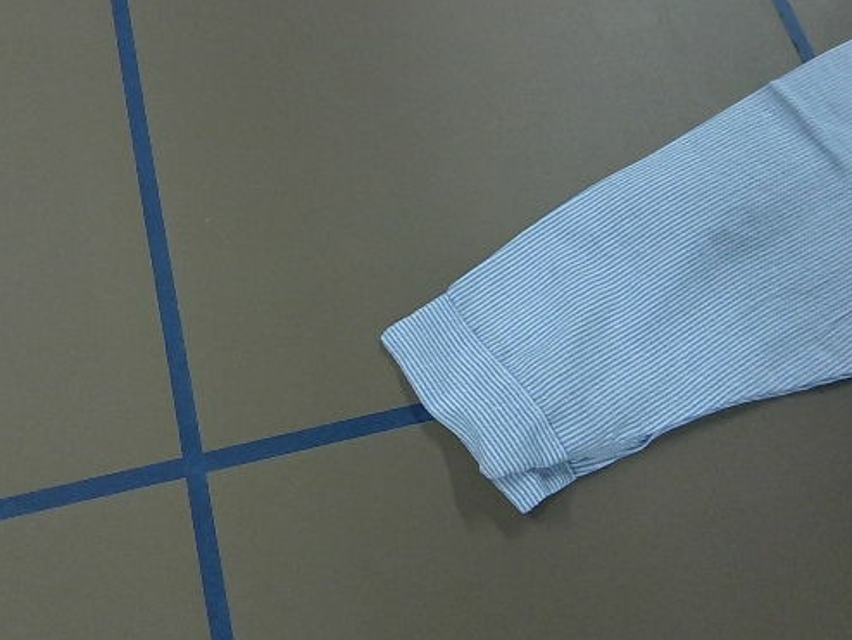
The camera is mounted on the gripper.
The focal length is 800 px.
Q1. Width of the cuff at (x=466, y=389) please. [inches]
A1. 1.6

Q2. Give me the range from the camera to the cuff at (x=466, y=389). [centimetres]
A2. 40.3

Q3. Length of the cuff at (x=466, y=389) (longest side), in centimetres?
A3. 11.3

